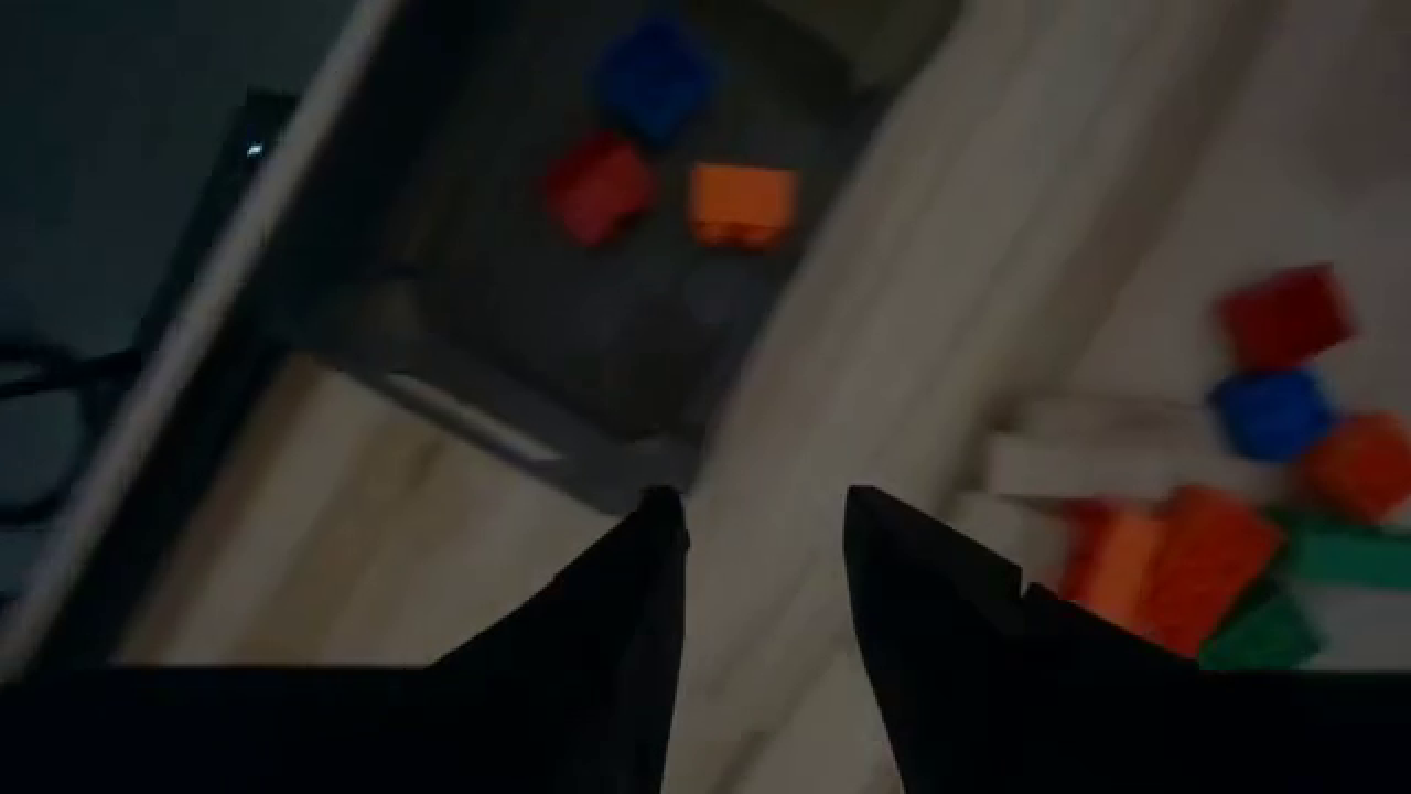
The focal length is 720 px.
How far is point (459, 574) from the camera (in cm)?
29.0
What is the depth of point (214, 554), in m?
0.284
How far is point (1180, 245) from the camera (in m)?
0.293
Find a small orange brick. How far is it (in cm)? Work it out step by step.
Position in the image: (741, 197)
Edge pixels: (692, 202), (793, 212)
Size in pixels = √((793 - 692)² + (212 - 202)²) = 101 px
Physical size ≈ 3.5 cm
Depth = focal length · physical size / size in pixels = 720 · 3.5 / 101 = 25.0 cm
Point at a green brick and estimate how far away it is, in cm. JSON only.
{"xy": [1266, 638], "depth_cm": 28.8}
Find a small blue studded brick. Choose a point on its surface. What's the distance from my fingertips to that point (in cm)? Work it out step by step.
Where the fingertips would meet: at (776, 529), depth ≈ 11.0 cm
Small blue studded brick: at (1271, 404), depth ≈ 27.9 cm
Forward = object depth - fingertip depth = 27.9 - 11.0 = 16.9 cm
Right of the fingertips ≈ 21.2 cm
Down from the fingertips ≈ -1.9 cm
Total distance = √(forward² + right² + down²) = √(16.9² + 21.2² + (-1.9)²) = 27.2 cm
